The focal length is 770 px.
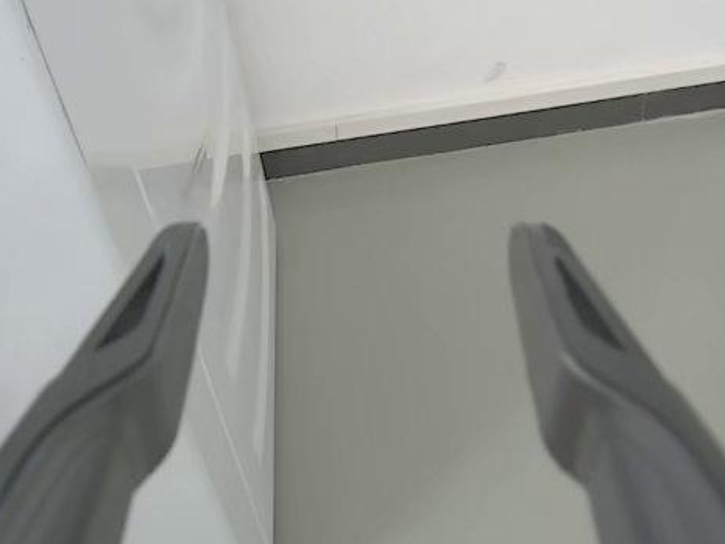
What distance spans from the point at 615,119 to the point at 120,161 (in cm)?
80.0

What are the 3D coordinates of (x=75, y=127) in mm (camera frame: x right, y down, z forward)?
(-115, -58, 301)

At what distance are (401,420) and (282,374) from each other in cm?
13.4

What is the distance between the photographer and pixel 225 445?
0.50 meters

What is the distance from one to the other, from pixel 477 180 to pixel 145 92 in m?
0.62

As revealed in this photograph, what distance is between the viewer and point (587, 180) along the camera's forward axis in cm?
94.7

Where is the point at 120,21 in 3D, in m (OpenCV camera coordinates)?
(-0.124, -0.129, 0.381)

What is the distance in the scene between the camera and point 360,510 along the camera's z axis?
0.66 m

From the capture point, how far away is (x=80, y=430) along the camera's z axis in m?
0.08

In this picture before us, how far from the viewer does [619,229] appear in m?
0.87

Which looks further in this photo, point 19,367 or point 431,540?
point 431,540

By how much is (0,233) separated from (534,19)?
2.455 feet

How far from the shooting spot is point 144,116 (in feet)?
1.34

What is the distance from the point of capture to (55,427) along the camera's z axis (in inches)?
3.07

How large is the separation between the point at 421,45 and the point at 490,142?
6.87 inches

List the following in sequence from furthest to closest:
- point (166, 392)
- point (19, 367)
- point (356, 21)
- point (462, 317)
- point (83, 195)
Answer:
1. point (356, 21)
2. point (462, 317)
3. point (19, 367)
4. point (83, 195)
5. point (166, 392)

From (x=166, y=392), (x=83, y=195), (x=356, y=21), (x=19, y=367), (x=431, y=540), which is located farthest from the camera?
(x=356, y=21)

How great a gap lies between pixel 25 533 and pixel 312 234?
874mm

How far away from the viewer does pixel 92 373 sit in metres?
0.08

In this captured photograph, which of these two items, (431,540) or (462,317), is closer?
(431,540)

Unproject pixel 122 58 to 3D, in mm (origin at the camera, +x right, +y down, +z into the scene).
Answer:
(-122, -108, 378)

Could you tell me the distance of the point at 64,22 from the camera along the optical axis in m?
0.30

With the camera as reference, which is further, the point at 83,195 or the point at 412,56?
the point at 412,56
